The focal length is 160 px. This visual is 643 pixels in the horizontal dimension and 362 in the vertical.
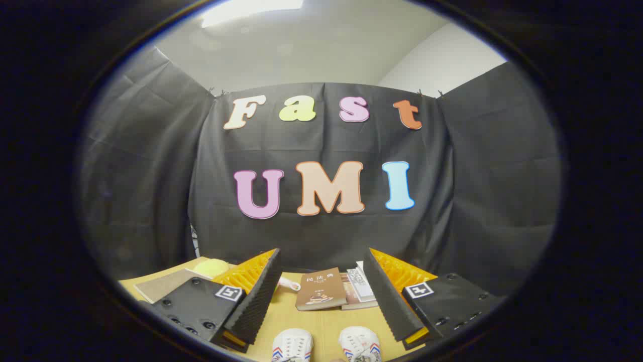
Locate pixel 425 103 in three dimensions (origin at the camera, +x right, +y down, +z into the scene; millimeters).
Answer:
(732, -705, 898)

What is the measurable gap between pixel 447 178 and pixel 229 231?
1.369 meters

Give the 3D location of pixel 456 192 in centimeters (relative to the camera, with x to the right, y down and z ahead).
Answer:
(80.1, 3.7, 77.3)

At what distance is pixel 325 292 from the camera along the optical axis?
0.454 m

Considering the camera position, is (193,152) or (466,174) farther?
(193,152)

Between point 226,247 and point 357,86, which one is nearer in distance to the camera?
point 226,247

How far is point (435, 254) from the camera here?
29.74 inches

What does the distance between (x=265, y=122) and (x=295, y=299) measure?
43.38 inches

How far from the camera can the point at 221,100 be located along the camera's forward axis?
94.8cm

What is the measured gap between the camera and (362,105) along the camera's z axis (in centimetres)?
93.1

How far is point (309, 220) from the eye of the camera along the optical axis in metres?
0.865

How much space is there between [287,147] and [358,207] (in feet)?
1.866

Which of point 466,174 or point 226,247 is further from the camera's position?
point 226,247

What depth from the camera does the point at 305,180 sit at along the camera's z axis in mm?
894

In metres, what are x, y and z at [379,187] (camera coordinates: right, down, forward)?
(0.293, -0.001, 0.873)

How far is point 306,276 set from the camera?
610 mm

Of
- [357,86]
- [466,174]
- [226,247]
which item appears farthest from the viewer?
[357,86]

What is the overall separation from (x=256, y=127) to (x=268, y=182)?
43.4cm

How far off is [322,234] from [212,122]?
1.162 meters

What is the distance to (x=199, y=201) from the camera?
823 millimetres

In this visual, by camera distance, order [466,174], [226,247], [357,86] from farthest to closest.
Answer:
[357,86] → [226,247] → [466,174]

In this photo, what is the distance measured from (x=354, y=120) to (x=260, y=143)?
23.50 inches

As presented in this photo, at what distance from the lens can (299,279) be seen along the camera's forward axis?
0.643m
